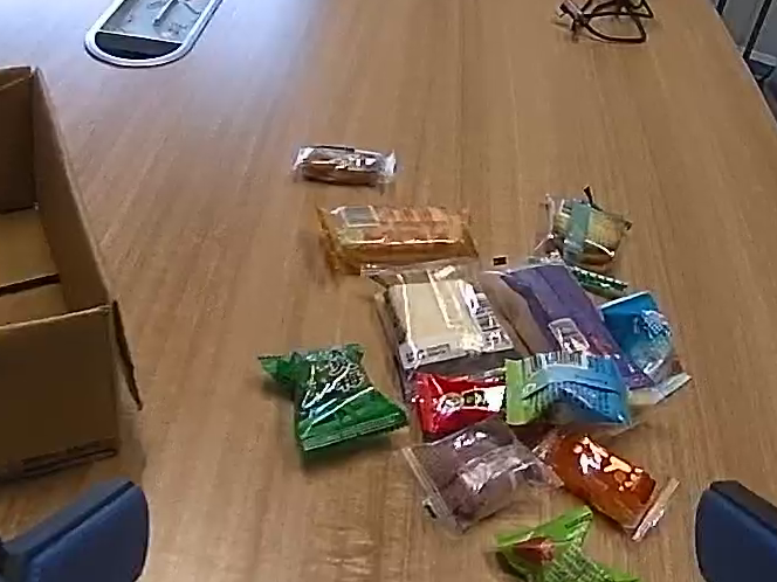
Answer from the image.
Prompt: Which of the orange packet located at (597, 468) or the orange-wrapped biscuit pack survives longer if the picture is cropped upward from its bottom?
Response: The orange-wrapped biscuit pack

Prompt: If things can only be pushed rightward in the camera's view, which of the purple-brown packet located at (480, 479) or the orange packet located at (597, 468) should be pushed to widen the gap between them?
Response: The orange packet

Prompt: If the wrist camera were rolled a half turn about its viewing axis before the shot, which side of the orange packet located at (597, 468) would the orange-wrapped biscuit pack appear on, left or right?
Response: Right

